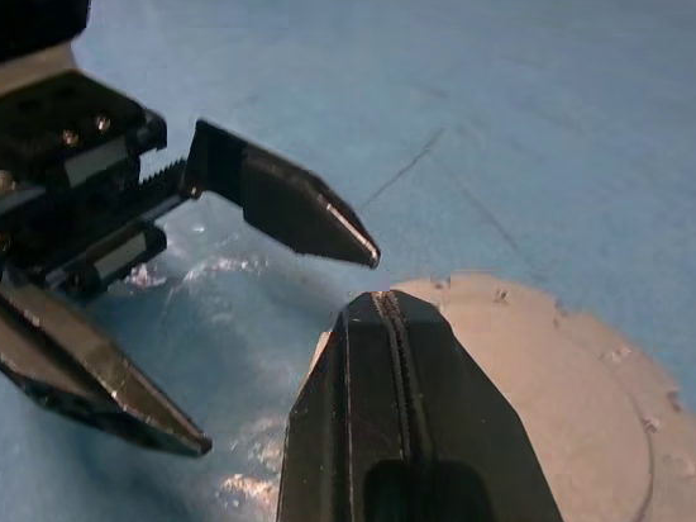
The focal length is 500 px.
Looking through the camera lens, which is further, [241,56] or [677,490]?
[241,56]

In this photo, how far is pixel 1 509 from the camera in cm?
15.1

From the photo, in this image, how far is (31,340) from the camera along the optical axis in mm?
108

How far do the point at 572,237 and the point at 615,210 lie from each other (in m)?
0.029

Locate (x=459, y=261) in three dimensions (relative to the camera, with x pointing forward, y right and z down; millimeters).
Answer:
(209, 46, 0)

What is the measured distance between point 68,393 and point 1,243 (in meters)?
0.046

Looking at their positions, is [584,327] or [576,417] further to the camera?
[584,327]

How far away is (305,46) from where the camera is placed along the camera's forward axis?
0.377 m

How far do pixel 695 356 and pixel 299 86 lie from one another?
0.264m

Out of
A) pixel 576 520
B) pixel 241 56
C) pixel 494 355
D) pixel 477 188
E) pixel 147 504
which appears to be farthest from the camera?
pixel 241 56

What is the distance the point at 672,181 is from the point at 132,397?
0.824ft

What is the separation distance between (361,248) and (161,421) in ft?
0.242

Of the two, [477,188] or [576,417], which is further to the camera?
[477,188]

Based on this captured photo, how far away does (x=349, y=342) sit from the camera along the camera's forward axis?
7.6 cm

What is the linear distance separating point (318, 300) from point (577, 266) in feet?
0.348

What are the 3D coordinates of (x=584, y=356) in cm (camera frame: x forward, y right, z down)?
(11.2, 5.2, 2.1)

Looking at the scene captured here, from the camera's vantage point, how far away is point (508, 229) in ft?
0.728

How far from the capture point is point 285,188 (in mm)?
154

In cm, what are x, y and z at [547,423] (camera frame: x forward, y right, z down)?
(10.0, 3.9, 3.2)

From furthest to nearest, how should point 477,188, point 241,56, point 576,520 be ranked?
1. point 241,56
2. point 477,188
3. point 576,520

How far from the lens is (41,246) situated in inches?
5.28

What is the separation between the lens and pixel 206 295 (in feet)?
0.662

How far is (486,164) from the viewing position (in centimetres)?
25.7
